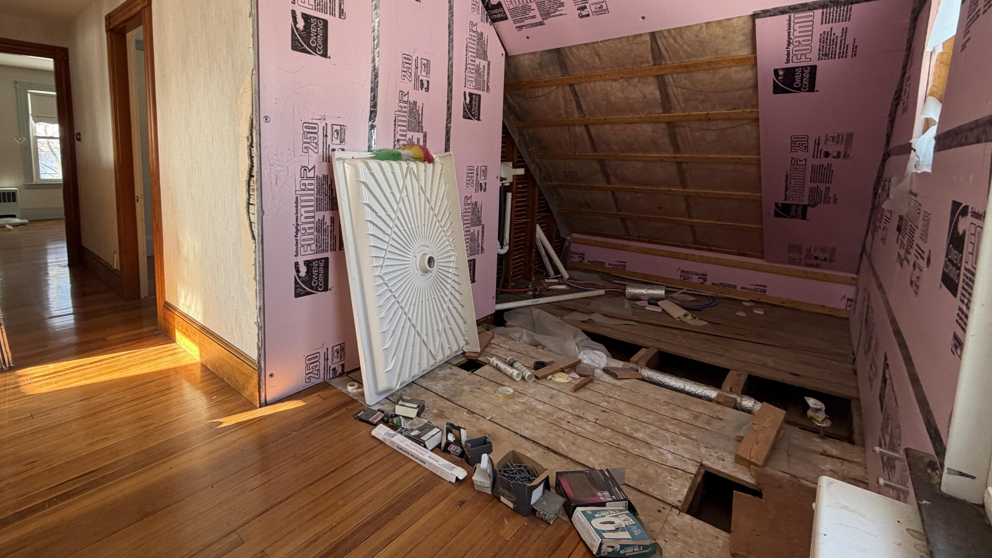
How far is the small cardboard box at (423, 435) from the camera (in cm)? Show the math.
Edge pixels: (402, 427), (437, 446)
Real span ≈ 16.5 cm
Span in pixels = sqrt((437 - 402)^2 + (446 - 427)^2) = 40 px
Focal length ≈ 450 px
Depth = focal length * real span / span in pixels = 450 * 16.5 / 40 = 185.6 cm
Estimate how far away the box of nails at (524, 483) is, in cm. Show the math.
Edge pixels: (495, 463), (542, 494)
Real span ≈ 19.5 cm
Span in pixels = sqrt((542 - 495)^2 + (494 - 463)^2) = 56 px
Depth = focal length * real span / span in pixels = 450 * 19.5 / 56 = 156.7 cm
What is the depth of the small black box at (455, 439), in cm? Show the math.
Edge pixels: (453, 423), (453, 455)
Real span ≈ 13.0 cm
Span in pixels = 455 - 423 = 32 px
Depth = focal length * real span / span in pixels = 450 * 13.0 / 32 = 182.8 cm
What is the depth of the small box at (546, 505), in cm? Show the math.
Edge pixels: (555, 492), (540, 518)
Real span ≈ 10.1 cm
Span in pixels = sqrt((555 - 540)^2 + (518 - 492)^2) = 30 px
Depth = focal length * real span / span in pixels = 450 * 10.1 / 30 = 151.5 cm
